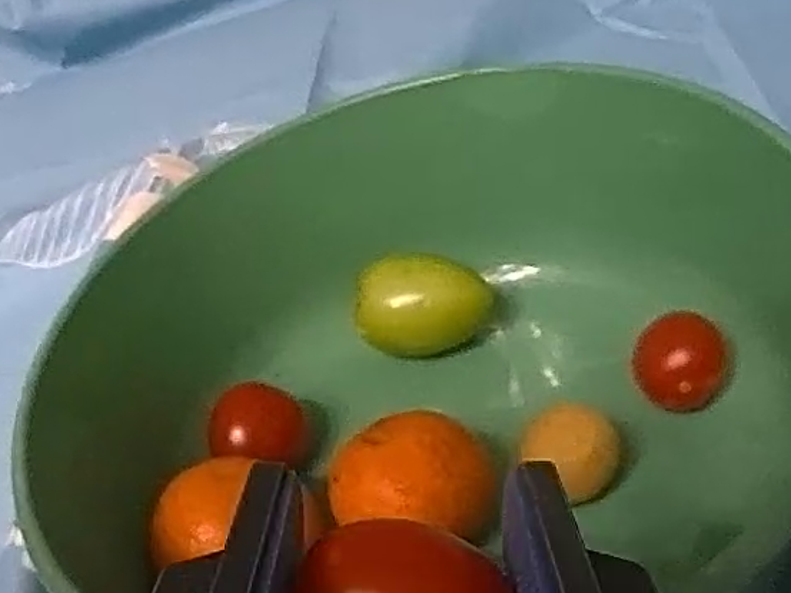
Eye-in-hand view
which is nearer, the green bowl or the yellow-green fruit seen at (594, 451) the yellow-green fruit
Quick one: is the green fruit seen at (419, 302) under 0.8 inches wide? Yes or no? no
What's the distance to the green fruit seen at (419, 302) from the camera position? (in inches) about 10.9 inches
